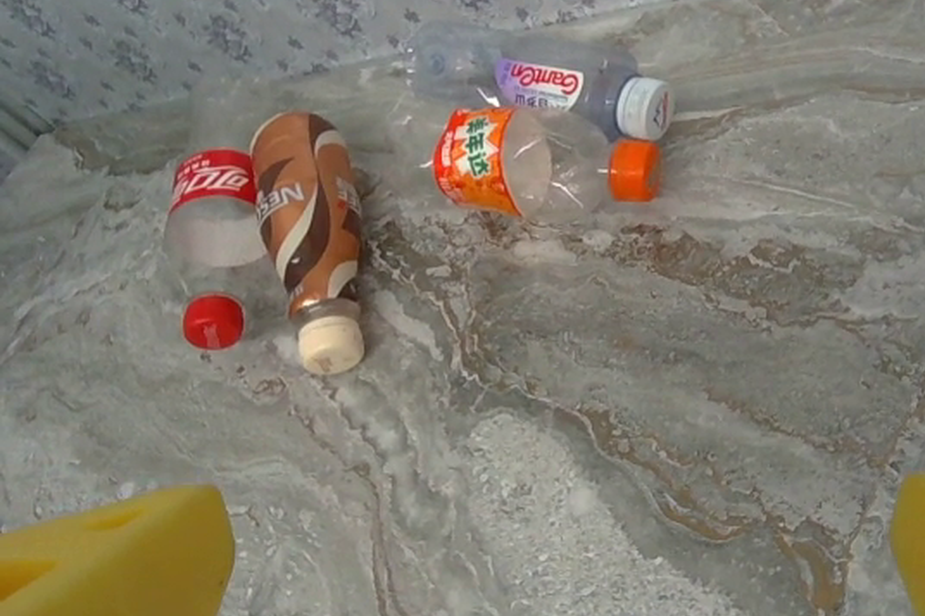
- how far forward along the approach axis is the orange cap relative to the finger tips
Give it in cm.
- 24.6 cm
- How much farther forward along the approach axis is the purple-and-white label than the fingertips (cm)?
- 30.6 cm
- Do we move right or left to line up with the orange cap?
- right
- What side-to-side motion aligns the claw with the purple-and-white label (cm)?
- 1.0 cm left
